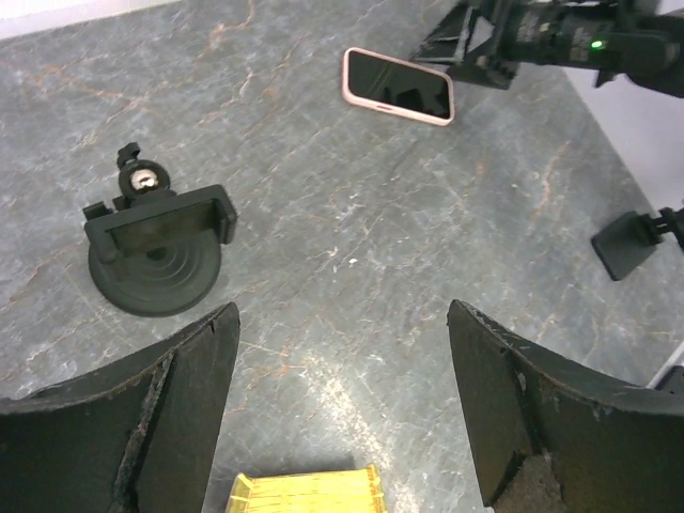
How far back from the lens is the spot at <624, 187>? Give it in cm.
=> About 64.8 centimeters
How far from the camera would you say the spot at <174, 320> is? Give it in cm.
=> About 38.2 centimeters
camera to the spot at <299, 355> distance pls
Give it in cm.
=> About 41.3 centimeters
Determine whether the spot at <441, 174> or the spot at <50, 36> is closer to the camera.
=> The spot at <50, 36>
